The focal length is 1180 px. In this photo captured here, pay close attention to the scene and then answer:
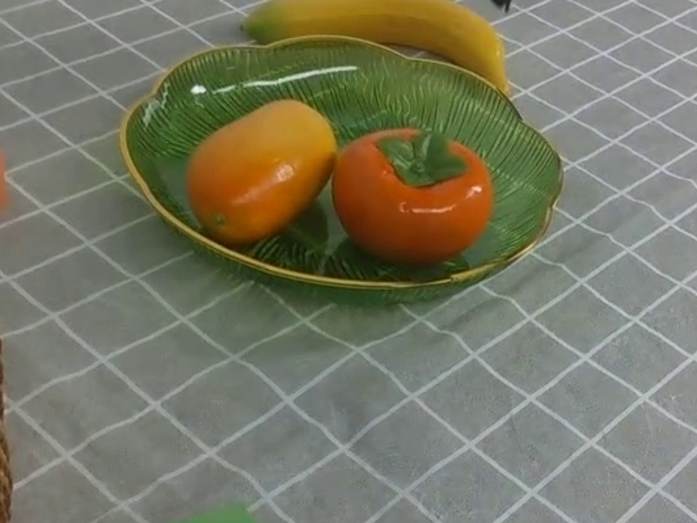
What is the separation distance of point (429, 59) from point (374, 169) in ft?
0.715

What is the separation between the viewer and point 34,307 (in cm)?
62.0

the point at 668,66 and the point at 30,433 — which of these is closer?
the point at 30,433

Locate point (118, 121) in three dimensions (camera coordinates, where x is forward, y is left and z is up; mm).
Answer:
(756, 143, 87)

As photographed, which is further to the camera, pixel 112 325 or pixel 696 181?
pixel 696 181

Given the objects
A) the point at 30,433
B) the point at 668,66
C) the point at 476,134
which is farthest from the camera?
the point at 668,66

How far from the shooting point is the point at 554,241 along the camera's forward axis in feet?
2.343

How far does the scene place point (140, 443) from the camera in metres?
0.556

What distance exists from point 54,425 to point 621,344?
0.303 metres

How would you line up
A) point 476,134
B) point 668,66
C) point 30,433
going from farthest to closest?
point 668,66 > point 476,134 > point 30,433

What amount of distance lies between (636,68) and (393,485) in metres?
0.472

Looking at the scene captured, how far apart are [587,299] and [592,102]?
0.744ft

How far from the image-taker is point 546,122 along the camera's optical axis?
2.696 feet

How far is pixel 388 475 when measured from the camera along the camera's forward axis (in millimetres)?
558

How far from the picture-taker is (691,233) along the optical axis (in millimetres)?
738

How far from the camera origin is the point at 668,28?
95.9 cm

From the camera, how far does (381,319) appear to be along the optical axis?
2.103 ft

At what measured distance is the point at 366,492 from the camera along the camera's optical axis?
1.798 feet

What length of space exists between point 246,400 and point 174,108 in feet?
0.702

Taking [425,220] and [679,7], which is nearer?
[425,220]

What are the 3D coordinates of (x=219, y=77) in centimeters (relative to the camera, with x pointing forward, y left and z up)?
(74.2, 7.9, 11.3)

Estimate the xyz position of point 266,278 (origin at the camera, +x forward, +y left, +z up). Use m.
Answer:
(0.637, 0.044, -0.009)

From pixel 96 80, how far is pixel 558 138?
310 millimetres
